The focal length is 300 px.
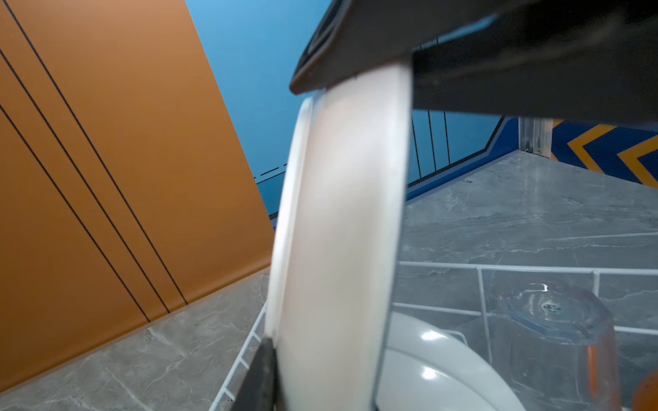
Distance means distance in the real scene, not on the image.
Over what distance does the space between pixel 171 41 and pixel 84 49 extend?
4.38 inches

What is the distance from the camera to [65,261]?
1.486ft

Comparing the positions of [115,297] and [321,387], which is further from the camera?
[115,297]

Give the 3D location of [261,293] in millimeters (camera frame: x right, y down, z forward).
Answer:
(-118, 139, 505)

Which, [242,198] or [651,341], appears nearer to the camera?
[651,341]

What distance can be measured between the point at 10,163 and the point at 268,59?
39.5 centimetres

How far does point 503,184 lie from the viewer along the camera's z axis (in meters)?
0.583

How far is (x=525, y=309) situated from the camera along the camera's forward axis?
0.249 m

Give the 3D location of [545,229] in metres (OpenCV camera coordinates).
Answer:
(0.315, 0.032, 0.468)

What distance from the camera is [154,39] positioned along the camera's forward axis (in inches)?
15.20

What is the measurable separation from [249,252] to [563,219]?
51.5 cm

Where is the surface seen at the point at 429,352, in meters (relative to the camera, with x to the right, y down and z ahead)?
(0.062, 0.086, 0.199)

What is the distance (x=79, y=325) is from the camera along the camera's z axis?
501mm

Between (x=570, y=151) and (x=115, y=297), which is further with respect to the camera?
(x=570, y=151)

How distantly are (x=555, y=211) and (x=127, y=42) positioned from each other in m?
0.675

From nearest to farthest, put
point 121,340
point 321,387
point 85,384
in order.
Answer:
point 321,387 → point 85,384 → point 121,340

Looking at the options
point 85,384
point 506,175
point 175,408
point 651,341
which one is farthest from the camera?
point 506,175

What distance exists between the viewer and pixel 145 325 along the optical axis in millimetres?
512

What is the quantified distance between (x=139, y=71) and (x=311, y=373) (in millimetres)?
473

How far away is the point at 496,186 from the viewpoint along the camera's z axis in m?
0.582

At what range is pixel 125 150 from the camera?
425mm

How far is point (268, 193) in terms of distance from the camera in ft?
1.757

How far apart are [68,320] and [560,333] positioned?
2.222 ft
